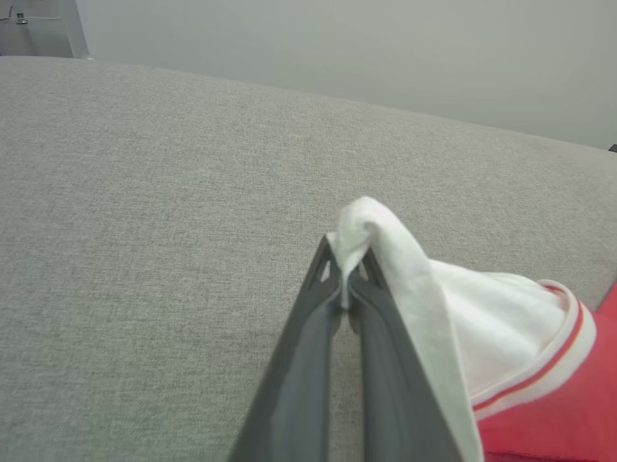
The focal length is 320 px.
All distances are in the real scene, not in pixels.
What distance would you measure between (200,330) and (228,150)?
0.482ft

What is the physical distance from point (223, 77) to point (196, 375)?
1.871ft

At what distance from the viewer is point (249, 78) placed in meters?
0.587

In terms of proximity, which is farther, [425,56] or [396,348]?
[425,56]

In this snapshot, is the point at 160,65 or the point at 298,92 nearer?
the point at 298,92

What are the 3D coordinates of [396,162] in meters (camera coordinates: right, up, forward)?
(0.082, 0.064, 0.285)

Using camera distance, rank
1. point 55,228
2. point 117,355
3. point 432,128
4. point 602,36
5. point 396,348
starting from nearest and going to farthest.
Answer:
point 396,348, point 117,355, point 55,228, point 432,128, point 602,36

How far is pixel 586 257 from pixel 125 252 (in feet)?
1.127

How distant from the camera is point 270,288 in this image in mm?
181

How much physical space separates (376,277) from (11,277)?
18.6 centimetres

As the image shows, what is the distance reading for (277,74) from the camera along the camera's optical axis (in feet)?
1.906

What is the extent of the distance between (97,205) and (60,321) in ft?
0.243

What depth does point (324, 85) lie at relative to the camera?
593 millimetres

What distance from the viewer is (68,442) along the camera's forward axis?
12.8 cm

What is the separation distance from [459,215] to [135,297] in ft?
0.762

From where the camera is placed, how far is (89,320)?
157 mm

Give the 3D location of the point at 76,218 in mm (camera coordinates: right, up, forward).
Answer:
(-135, 8, 190)

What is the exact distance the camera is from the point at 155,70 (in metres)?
0.346

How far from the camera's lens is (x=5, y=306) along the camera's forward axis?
0.155 metres

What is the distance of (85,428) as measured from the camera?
13.2 centimetres

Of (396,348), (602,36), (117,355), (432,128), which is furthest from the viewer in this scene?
(602,36)

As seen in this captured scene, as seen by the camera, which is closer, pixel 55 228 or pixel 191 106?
pixel 55 228

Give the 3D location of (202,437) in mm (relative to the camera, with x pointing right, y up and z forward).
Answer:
(-45, -87, 136)
